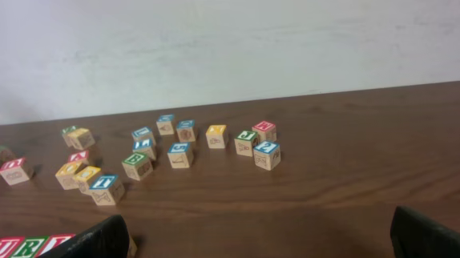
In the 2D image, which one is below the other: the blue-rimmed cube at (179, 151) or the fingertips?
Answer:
The fingertips
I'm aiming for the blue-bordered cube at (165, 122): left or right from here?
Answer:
Left
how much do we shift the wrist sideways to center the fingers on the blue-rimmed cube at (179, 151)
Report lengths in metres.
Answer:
Left by 0.115 metres
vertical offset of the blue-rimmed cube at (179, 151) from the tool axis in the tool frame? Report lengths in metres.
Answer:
Down by 0.111 metres
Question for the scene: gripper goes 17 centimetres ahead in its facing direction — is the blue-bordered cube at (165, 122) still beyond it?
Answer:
Yes
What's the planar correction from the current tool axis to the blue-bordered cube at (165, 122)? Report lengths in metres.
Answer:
Left by 0.172 metres, then down by 0.105 metres
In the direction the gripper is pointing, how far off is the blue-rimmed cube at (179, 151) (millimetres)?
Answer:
Around 287 millimetres
